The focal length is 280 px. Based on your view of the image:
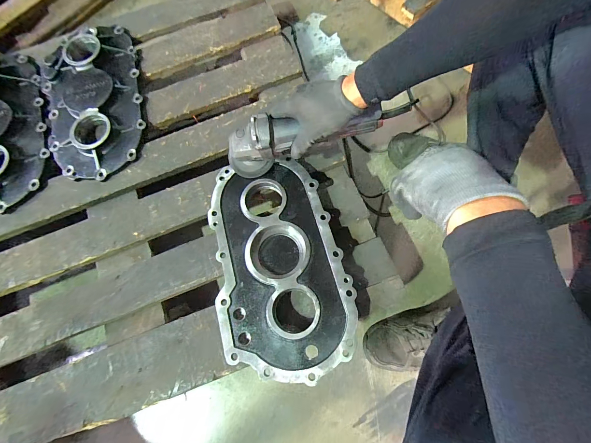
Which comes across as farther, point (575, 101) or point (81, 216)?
point (81, 216)

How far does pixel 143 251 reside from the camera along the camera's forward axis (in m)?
0.587

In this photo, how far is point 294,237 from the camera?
531mm

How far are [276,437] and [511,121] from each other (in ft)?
2.467

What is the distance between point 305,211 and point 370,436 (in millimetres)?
483

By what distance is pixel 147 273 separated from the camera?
0.551 metres

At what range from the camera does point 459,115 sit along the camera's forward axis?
74.7 cm

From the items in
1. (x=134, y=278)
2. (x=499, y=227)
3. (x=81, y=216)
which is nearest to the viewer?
(x=499, y=227)

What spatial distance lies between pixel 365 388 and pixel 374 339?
0.119m

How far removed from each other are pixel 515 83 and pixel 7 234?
96.9cm

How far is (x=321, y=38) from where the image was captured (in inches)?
33.47

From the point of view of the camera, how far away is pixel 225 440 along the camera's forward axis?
592mm

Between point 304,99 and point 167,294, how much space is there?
42.6 cm

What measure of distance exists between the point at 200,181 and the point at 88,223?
0.242 meters

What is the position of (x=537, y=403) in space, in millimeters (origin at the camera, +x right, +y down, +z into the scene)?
(138, 104, 161)

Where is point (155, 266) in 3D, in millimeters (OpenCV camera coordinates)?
(-274, 88, 553)

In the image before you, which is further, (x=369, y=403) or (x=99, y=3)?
(x=99, y=3)

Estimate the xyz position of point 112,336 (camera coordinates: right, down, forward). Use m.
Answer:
(-0.354, 0.221, 0.545)

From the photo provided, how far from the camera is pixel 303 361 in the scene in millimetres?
452

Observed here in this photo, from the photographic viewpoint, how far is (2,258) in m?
0.569

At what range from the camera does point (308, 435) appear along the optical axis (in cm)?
58.4

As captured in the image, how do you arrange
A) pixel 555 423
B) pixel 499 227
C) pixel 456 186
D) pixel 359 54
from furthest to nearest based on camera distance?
pixel 359 54, pixel 456 186, pixel 499 227, pixel 555 423

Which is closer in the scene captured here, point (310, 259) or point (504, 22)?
point (504, 22)
